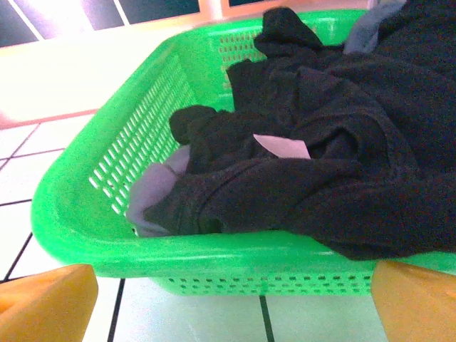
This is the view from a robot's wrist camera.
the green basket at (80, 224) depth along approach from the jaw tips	4.4 centimeters
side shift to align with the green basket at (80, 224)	7.5 centimeters to the left
